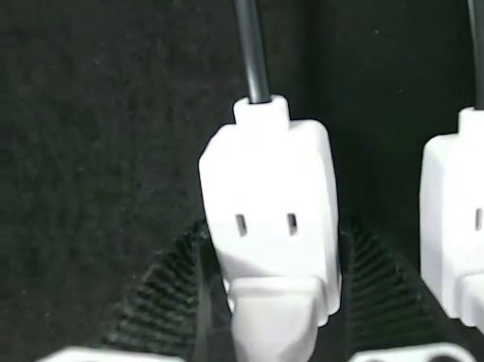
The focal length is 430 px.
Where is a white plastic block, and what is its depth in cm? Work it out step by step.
Position in the image: (268, 183)
Edge pixels: (205, 211), (336, 202)
Span in the image = sqrt((336 - 205)^2 + (211 - 202)^2) = 131 px
Real span: about 3.2 cm
Depth = focal length * real span / span in the image = 430 * 3.2 / 131 = 10.5 cm
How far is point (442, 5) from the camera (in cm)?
10.9
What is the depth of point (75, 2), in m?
0.110
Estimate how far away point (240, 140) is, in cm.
10.0
